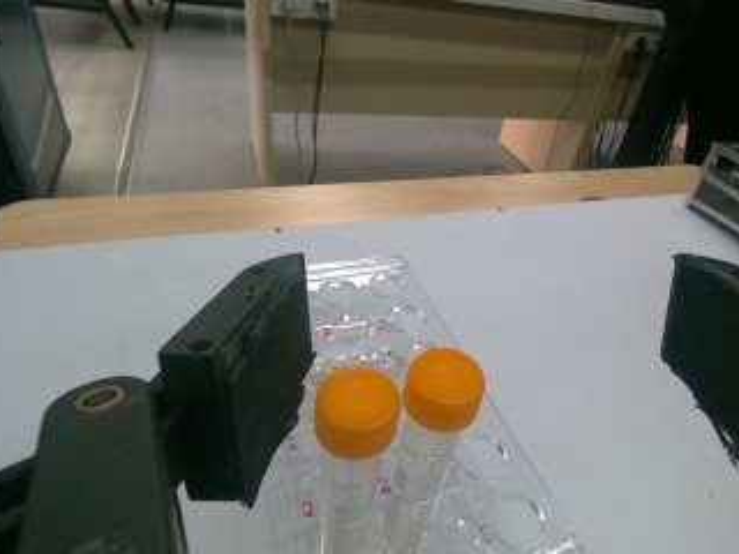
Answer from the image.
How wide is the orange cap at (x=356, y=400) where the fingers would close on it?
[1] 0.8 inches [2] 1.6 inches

1

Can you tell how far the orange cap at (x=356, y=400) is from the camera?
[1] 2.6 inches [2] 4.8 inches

2

